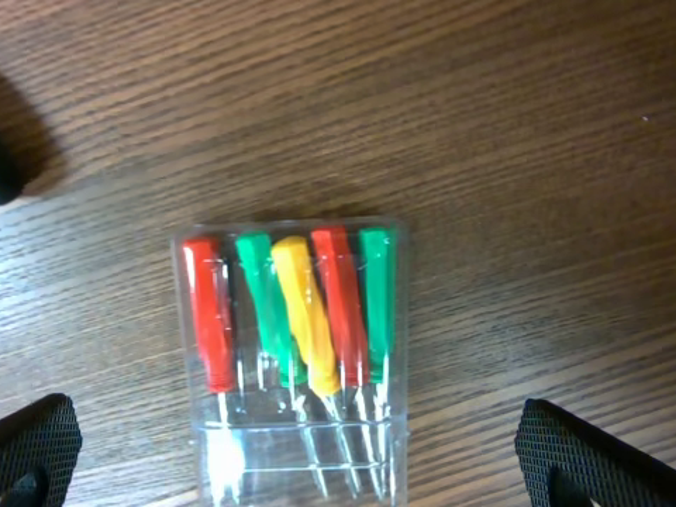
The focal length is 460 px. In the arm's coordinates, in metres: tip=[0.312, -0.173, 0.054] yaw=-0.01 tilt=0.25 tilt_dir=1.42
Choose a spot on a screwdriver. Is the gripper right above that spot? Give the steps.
Screwdriver: pixel (310, 328)
Where the gripper would land: (292, 322)
Gap right in the picture ≈ 0.006 m
Gap up in the picture ≈ -0.002 m
Picture right, in the arm's axes = (cos(yaw), sin(yaw)) = (cos(-0.01), sin(-0.01)) = (1.000, -0.010)
Picture up, in the arm's axes = (-sin(yaw), cos(yaw)) = (0.010, 1.000)
Move = gap right · picture right + gap up · picture up = 0.006 · (1.000, -0.010) + (-0.002) · (0.010, 1.000) = (0.006, -0.002) m
Target = tip + move = (0.312, -0.173) + (0.006, -0.002) = (0.318, -0.175) m
Length of the move = √(0.006² + (-0.002)²) = 0.006 m
Lined up (within 0.02 m)? 0.006 < 0.02, so yes
